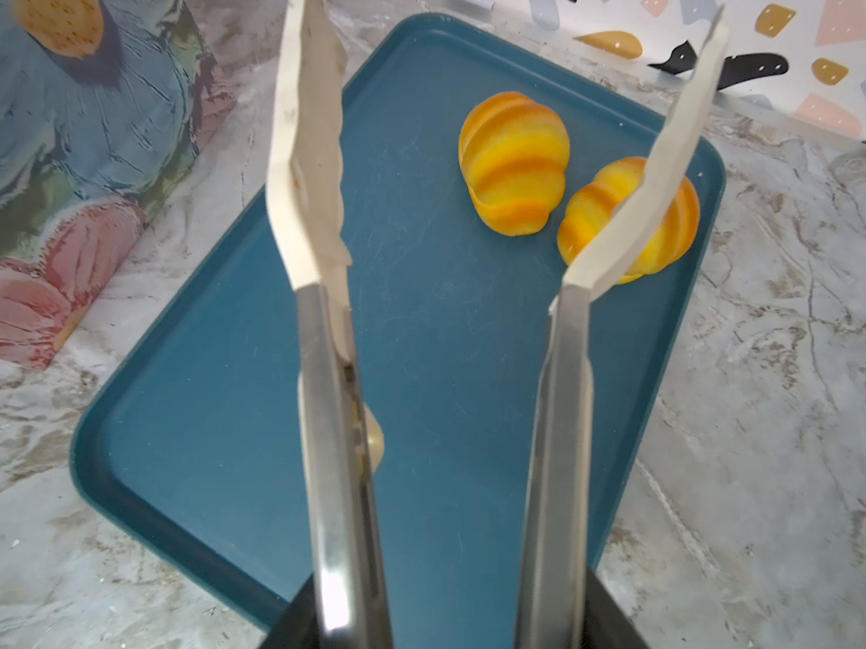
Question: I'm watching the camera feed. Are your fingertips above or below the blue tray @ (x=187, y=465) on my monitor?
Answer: In the image, the fingertips are below the blue tray @ (x=187, y=465).

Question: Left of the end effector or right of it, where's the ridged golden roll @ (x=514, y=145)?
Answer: For the ridged golden roll @ (x=514, y=145), it's right.

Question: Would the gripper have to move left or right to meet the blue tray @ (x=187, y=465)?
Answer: Left.

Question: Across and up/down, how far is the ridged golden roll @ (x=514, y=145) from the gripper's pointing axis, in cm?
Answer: Move the gripper 3.9 cm to the right and 7.6 cm up.

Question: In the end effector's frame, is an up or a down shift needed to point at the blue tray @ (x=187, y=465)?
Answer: For pointing at the blue tray @ (x=187, y=465), the required vertical shift in the gripper frame is down.

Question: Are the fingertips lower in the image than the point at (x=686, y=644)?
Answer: No.

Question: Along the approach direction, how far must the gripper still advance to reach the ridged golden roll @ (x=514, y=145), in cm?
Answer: About 18.7 cm.

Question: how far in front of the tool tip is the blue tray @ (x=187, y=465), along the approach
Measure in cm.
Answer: Roughly 10.1 cm.

